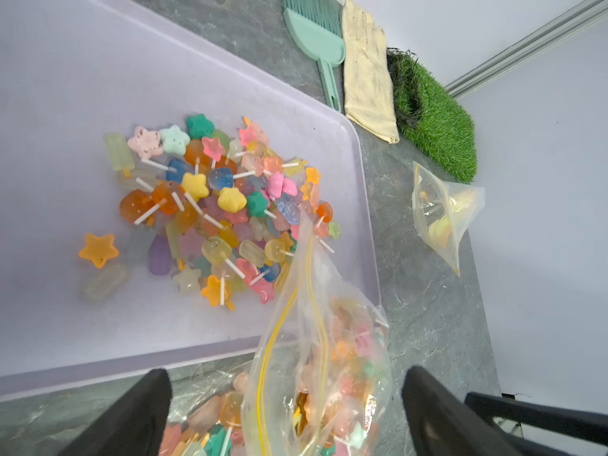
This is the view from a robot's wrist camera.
Along the approach direction, how far is the lavender tray at (22, 163) past the fingertips (cm)? Format: JSON
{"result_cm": 10.1}

Give me the side offset to the candies at (210, 205), measured from the fingertips. I need it in cm. Format: JSON Use signs: + is right.
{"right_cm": -5.6}

Where do I need to move, side to side and up and down, to be pointing at the lavender tray at (22, 163) (cm)? Format: JSON Count right and up as positive.
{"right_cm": -15.8, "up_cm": 5.0}

I need the approach-axis distance from the fingertips to the candies at (210, 205). I need it in cm. Format: JSON
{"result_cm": 13.7}

Measure how far the candies at (210, 205) sits above or below the gripper's centerline in the wrist view. I need it in cm. Format: JSON Count up as positive.
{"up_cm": 1.1}

